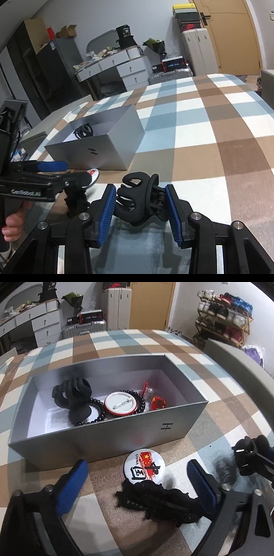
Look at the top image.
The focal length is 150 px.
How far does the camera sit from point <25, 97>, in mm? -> 2285 mm from the camera.
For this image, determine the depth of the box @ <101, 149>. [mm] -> Roughly 198 mm from the viewpoint.
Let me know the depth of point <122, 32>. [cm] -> Maybe 142.4 cm.
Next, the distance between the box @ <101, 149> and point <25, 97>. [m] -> That's roughly 3.208 m.
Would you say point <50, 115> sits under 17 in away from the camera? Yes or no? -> No
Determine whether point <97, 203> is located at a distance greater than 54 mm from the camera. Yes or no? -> Yes
